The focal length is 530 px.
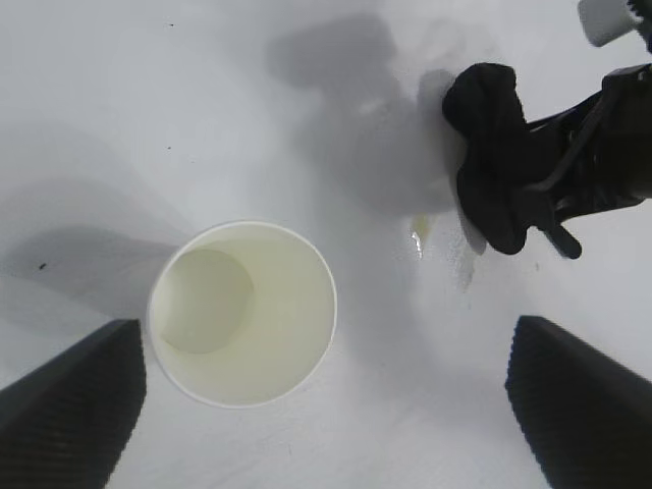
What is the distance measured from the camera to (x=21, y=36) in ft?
0.775

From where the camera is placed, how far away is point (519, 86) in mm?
374

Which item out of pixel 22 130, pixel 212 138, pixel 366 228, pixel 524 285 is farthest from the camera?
pixel 524 285

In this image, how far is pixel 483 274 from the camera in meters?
0.351

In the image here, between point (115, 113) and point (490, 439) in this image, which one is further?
point (490, 439)

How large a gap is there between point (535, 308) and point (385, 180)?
0.146 m

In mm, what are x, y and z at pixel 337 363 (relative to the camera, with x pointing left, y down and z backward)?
(-3, 75, -297)

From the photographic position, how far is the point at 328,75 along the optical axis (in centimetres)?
30.7

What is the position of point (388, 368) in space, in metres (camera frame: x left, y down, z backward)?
(-0.033, 0.081, -0.312)

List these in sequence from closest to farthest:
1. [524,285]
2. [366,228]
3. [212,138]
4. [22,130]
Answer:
[22,130] < [212,138] < [366,228] < [524,285]

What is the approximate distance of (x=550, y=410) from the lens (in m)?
0.105

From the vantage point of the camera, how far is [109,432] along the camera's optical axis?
10.6 cm

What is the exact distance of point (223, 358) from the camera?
252mm

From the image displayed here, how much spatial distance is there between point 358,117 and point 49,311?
0.630 ft

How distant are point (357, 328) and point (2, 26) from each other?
22.7cm

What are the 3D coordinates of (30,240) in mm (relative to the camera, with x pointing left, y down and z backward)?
(132, 4, -232)

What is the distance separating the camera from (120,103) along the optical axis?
0.831 ft

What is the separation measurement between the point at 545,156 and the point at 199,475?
0.241m

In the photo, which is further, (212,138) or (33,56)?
(212,138)

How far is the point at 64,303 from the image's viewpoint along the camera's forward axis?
236mm

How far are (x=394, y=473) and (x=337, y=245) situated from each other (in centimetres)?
13.8

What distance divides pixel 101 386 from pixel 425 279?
0.818ft
